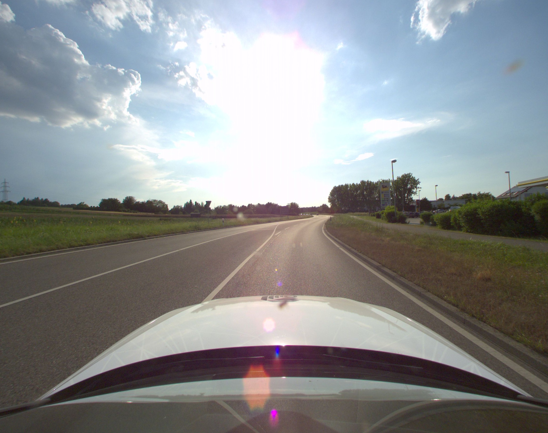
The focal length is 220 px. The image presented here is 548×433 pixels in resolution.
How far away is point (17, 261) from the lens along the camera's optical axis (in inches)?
285

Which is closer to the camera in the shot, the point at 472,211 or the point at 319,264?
the point at 319,264

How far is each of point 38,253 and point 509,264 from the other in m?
14.6

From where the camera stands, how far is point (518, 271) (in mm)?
4342

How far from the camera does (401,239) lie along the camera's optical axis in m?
10.4

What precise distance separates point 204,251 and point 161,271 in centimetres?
321

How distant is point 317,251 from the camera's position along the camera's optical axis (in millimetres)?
8969

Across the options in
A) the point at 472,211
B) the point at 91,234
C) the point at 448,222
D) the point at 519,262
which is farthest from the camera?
the point at 448,222

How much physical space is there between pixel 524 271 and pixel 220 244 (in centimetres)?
1032

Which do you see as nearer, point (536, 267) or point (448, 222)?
point (536, 267)

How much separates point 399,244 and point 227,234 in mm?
11731

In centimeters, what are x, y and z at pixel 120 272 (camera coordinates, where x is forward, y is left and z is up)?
(587, 405, -145)

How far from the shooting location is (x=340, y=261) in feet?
23.2

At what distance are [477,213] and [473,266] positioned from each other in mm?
10431

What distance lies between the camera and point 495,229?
11.7 meters

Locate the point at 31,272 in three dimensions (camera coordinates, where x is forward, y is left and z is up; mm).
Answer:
(5877, 6370, -1448)

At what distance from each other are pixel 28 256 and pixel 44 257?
41 centimetres

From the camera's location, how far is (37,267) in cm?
644

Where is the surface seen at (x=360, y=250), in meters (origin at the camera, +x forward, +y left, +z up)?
(8.09, -3.18, -1.24)

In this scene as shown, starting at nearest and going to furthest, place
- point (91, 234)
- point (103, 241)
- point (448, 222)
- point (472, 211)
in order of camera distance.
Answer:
point (103, 241) → point (91, 234) → point (472, 211) → point (448, 222)

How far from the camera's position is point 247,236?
15105mm

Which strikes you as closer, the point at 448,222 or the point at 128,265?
the point at 128,265

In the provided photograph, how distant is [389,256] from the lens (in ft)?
21.5
